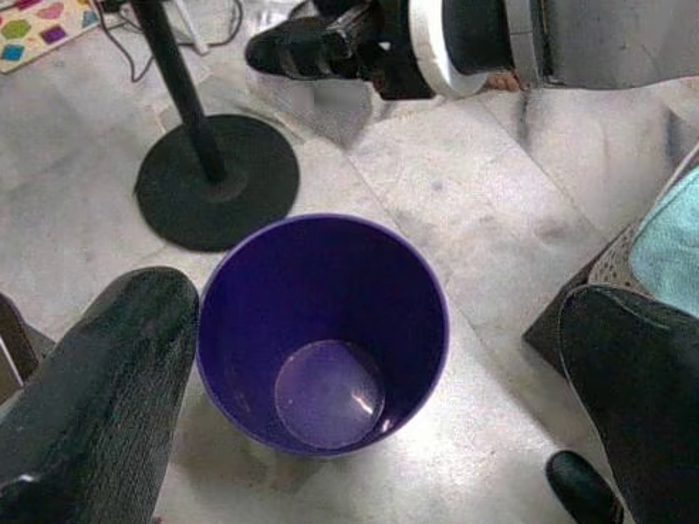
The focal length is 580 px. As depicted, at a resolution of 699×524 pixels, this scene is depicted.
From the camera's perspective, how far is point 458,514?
789 mm

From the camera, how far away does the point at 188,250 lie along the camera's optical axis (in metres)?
0.953

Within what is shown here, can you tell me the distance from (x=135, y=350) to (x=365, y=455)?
2.622ft

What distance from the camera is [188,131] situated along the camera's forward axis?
2.922ft

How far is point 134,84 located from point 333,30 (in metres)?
0.996

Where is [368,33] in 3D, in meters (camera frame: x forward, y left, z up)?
(0.231, -0.008, 0.091)

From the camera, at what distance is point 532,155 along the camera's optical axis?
1.059 m

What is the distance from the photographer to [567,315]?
10.0 centimetres

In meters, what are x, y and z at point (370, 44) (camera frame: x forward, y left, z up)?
(0.235, -0.008, 0.088)

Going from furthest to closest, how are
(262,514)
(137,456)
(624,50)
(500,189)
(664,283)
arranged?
(500,189) → (262,514) → (664,283) → (624,50) → (137,456)

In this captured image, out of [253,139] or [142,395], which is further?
[253,139]

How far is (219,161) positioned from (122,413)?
3.052ft

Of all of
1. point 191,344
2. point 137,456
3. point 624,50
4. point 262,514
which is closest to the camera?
point 137,456

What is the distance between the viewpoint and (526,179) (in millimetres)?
1035

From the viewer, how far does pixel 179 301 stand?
9.2 cm

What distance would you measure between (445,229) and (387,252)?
1.066 ft

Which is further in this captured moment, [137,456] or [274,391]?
[274,391]

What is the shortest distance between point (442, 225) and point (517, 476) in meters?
0.414

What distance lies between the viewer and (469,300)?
930mm

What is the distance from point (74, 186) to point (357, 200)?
1.612 ft

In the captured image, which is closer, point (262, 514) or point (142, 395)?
point (142, 395)

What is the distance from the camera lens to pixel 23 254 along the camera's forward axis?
0.938m

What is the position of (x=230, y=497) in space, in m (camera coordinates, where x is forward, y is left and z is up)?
(0.794, 0.165, -0.327)
